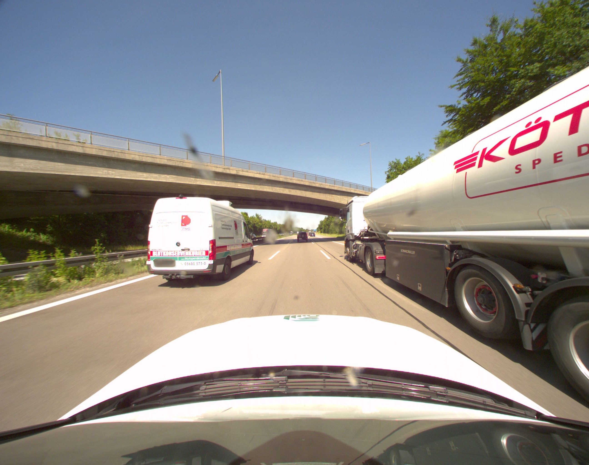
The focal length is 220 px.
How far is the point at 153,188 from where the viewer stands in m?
20.6

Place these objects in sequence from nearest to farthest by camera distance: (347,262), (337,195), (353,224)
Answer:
(353,224), (347,262), (337,195)

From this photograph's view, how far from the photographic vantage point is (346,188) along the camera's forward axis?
35.3 m

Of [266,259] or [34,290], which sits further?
[266,259]

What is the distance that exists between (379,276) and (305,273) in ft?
8.70

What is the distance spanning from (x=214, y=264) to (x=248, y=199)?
97.6 feet

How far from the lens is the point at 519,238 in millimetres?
2515

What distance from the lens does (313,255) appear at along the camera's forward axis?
14445 millimetres

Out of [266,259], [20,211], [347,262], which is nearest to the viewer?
[347,262]

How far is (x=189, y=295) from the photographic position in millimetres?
5232

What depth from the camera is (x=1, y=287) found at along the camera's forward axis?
17.6 ft

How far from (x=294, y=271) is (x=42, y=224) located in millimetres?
38351

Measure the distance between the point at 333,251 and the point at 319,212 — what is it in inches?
1281

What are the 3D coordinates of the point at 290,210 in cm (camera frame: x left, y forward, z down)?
(171, 4564, -419)

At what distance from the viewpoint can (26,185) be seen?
621 inches

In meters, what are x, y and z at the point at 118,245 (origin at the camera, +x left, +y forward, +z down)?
(29.10, 35.61, 2.21)

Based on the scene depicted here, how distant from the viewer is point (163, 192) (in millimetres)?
22389

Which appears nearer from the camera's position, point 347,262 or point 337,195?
point 347,262

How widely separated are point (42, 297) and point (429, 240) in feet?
29.7

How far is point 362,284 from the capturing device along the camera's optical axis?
248 inches

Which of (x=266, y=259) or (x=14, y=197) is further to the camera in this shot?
(x=14, y=197)

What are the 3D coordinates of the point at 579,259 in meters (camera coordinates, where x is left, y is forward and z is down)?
(-2.99, 2.35, 0.29)

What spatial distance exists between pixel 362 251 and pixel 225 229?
5561 mm
